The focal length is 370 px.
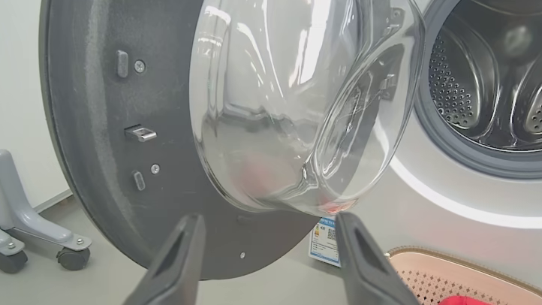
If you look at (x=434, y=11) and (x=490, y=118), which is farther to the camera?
(x=490, y=118)

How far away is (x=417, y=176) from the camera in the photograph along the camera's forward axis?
62.2cm

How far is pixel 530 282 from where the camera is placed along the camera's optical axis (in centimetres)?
59.4

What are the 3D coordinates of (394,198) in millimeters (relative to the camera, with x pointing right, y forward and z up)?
(220, 648, -83)

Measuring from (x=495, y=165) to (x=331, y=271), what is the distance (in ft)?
1.152

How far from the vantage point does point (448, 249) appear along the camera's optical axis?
2.078 ft

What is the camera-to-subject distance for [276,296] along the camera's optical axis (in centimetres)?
64.4

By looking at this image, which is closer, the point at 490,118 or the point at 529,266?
the point at 529,266

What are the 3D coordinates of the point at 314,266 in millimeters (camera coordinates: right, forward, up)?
(90, 724, -231)

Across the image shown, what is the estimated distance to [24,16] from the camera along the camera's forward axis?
0.691m

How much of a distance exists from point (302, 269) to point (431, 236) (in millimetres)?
246

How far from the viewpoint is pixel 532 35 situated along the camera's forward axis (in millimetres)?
755

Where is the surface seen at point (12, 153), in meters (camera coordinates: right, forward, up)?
(-0.528, 0.733, -0.002)

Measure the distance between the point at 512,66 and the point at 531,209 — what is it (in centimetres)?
37.7

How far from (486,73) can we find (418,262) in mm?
462

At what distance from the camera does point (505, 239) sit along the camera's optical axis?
0.585m

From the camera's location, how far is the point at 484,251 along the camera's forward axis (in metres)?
0.609

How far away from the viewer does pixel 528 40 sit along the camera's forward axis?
76.2 cm

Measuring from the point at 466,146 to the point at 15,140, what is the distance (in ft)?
2.763

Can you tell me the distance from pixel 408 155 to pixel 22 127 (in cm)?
75.3
